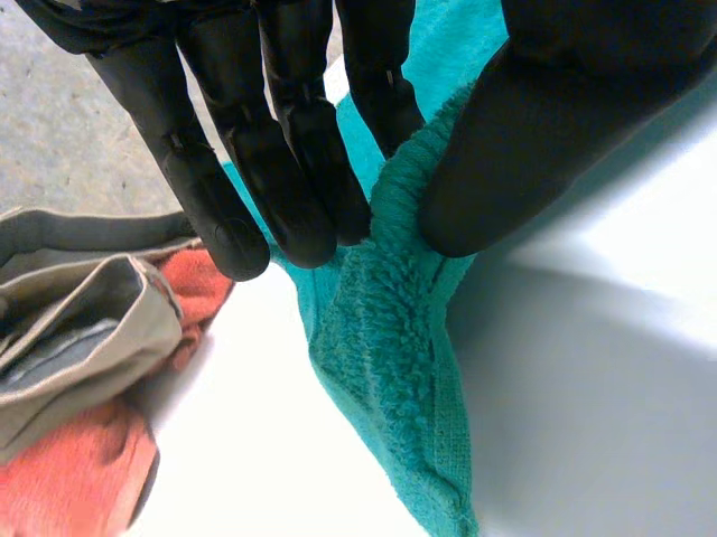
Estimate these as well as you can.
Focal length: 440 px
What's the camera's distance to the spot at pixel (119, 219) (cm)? 29.1 centimetres from the camera.
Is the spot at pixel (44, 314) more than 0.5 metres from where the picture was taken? no
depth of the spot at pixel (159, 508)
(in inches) I'd estimate 7.9 inches.
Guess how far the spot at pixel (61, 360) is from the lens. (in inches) Close to 8.8 inches.
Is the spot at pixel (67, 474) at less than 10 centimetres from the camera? no
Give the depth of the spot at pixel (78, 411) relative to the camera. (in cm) 24.0 centimetres or so.
